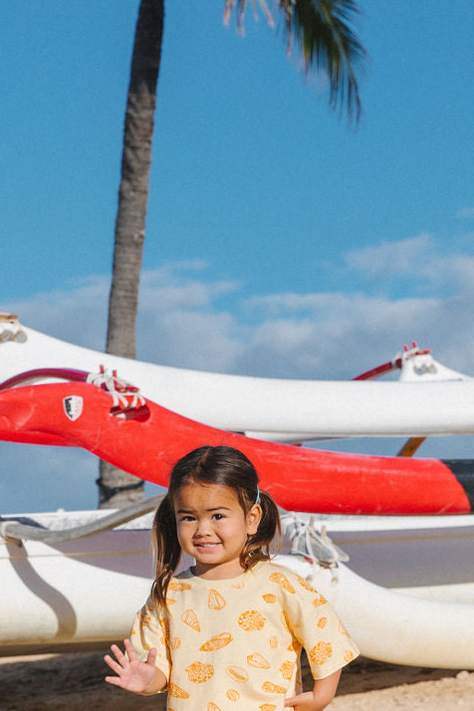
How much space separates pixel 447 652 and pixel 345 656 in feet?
10.6

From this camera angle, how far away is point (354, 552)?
6620mm

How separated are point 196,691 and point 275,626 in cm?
21

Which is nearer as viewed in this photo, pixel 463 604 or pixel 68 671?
pixel 463 604

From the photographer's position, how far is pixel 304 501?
570cm

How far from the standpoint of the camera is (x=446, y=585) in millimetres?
6755

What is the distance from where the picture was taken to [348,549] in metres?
6.62

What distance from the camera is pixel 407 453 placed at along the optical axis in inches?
332

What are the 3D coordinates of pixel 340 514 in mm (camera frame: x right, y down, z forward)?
(449, 690, 5941)

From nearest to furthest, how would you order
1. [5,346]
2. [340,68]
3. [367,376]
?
[5,346]
[367,376]
[340,68]

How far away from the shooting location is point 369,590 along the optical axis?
19.3 feet

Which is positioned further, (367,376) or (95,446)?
(367,376)

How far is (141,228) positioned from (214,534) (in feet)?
27.4

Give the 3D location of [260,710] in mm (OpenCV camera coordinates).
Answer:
(47, 724, 2802)

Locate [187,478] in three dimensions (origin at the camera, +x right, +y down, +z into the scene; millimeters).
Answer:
(-102, 252, 2784)

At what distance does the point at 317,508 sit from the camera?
5.74m

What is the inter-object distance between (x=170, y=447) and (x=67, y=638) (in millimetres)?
1176

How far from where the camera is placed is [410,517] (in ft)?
21.4

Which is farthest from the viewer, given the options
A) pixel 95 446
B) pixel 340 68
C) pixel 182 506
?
pixel 340 68

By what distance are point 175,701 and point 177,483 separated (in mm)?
458

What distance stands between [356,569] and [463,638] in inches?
31.8

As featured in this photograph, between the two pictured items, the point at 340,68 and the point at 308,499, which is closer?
the point at 308,499

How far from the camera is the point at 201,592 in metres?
2.88
